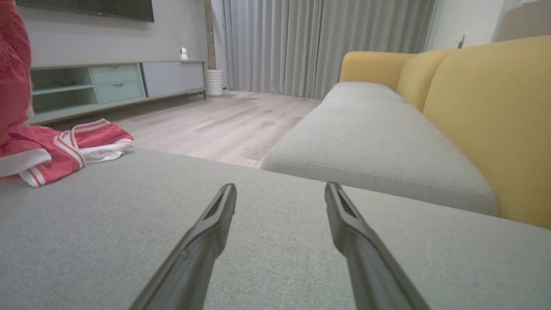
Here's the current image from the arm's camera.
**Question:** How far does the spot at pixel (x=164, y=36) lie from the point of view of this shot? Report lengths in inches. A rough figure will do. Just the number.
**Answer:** 108

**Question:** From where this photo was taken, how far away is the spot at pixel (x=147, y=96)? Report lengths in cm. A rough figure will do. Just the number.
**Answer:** 223

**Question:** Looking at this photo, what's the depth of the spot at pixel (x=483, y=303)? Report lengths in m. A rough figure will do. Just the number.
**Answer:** 0.17

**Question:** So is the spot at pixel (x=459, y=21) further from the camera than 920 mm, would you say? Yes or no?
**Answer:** Yes

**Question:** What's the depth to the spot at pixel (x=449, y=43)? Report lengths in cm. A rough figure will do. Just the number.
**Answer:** 201

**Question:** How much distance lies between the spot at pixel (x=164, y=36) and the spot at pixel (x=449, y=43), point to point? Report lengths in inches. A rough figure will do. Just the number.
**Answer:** 119

